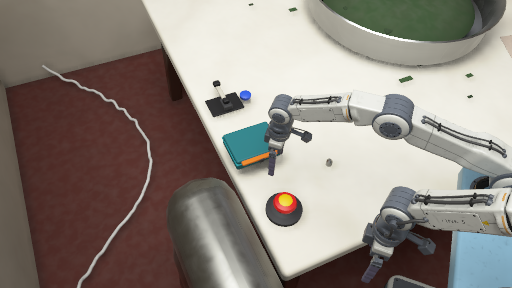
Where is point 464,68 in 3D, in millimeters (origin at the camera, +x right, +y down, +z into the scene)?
(897, -325, 1898)

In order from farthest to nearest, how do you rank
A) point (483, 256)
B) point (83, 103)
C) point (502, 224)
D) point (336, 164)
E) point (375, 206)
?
point (83, 103) > point (336, 164) > point (375, 206) > point (483, 256) > point (502, 224)

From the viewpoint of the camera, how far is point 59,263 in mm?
2032

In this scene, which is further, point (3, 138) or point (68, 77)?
point (68, 77)

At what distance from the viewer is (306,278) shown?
203.9 centimetres

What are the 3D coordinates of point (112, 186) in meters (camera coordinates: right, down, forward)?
(-0.747, 0.221, 2.297)

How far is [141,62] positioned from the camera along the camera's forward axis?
2.88 m

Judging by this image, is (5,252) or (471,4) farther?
(471,4)

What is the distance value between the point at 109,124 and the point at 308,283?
4.674 ft

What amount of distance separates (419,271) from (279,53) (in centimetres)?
121.2

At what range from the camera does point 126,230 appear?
2148 millimetres

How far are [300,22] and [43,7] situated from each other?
1.44 meters

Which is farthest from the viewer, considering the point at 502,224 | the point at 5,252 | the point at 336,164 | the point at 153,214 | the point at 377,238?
the point at 153,214

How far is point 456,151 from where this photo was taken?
41.34 inches

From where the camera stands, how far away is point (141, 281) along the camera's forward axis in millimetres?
1997

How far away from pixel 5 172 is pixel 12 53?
0.86 m

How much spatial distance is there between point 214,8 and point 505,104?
133.0 cm

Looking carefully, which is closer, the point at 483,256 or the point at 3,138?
the point at 483,256

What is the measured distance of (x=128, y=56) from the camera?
2910 mm

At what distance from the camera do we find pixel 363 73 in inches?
72.88

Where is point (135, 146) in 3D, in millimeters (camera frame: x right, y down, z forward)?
(-673, 14, 2462)

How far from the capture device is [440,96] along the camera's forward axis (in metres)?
1.79

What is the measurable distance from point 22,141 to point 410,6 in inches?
83.63
